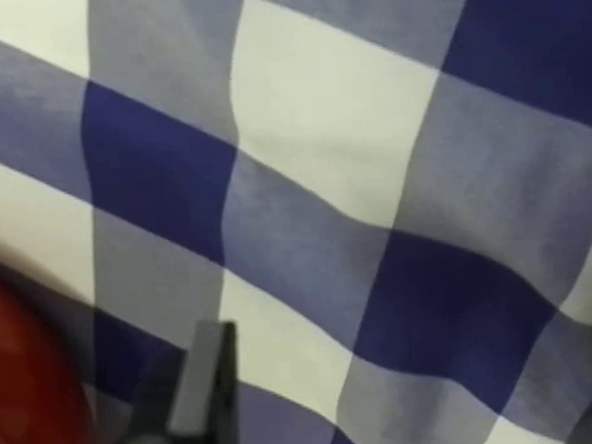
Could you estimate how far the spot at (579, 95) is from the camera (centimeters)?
17.4 centimeters
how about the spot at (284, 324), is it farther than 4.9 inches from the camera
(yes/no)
yes
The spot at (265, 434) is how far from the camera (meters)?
0.291 meters
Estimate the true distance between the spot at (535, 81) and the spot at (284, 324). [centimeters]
10.6 centimeters
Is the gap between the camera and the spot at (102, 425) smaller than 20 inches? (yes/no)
yes
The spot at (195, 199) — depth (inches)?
9.3 inches
